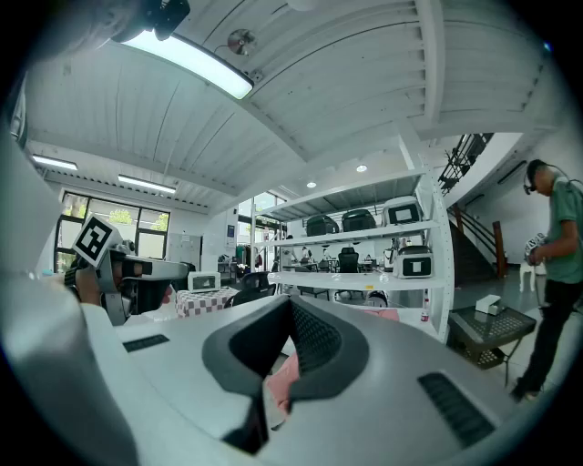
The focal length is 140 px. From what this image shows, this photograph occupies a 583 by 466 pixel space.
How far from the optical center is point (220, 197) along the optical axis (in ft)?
11.781

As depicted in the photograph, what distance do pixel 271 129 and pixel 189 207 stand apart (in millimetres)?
3938

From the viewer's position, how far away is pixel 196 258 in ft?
11.711

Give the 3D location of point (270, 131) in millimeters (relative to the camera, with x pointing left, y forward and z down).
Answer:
(264, 1417, -1180)

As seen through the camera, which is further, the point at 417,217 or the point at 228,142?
the point at 228,142

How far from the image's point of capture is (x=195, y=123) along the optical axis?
4.238ft

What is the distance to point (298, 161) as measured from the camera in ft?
6.596

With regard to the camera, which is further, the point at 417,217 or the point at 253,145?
the point at 253,145

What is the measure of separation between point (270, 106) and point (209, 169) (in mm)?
1782

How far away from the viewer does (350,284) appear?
1024mm

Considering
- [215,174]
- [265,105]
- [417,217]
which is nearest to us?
[417,217]

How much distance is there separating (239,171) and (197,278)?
2046 millimetres

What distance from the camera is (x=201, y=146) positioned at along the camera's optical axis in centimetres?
171.4

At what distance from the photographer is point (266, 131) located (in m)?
1.411

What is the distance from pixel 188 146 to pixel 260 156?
1.204 m

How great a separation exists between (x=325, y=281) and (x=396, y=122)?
210.9 centimetres

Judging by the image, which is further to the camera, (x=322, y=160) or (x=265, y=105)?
(x=322, y=160)

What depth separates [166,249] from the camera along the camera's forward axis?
3270 millimetres

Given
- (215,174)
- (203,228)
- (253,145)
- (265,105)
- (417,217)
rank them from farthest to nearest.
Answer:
(203,228), (215,174), (253,145), (265,105), (417,217)

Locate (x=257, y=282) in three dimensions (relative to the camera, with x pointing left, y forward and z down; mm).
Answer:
(315, 1174, 468)

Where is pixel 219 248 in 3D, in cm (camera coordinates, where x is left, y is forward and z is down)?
(255.1, 444.3, 60.6)

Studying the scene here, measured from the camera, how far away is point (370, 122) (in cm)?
137.2

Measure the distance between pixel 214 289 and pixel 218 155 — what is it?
7.048ft
